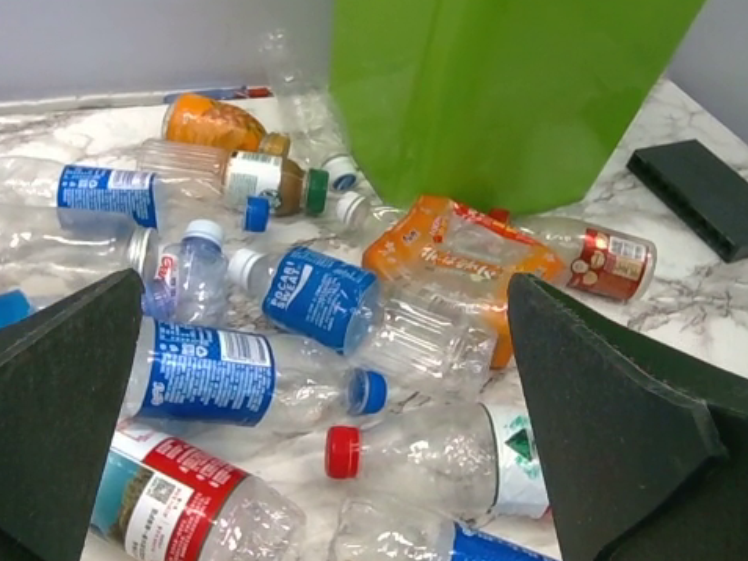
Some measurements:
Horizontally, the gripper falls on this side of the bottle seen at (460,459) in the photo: left
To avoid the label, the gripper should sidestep right.
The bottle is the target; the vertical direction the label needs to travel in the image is down.
